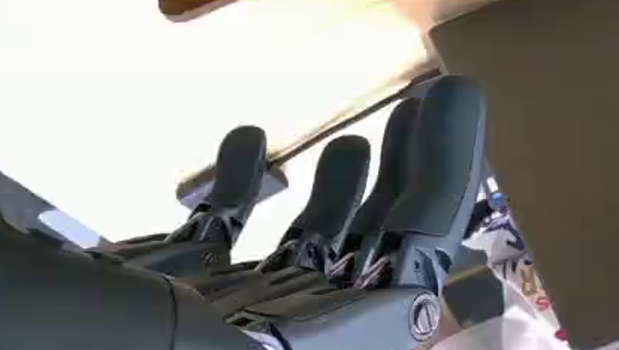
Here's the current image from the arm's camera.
<question>What is the depth value of point 503,21?</question>
<answer>Around 37 cm.</answer>
<question>Is point 39,32 at less than 20 cm from the camera?</question>
<answer>no</answer>
<question>Give the depth of point 568,290 relative to the camera.</question>
<answer>23 cm, roughly.</answer>
<question>Depth reading at point 210,112?</question>
<answer>Roughly 45 cm.</answer>
<question>i need the depth for point 537,84</question>
<answer>About 32 cm from the camera.</answer>
<question>Point 568,226 — depth?</question>
<answer>I'd estimate 25 cm.</answer>
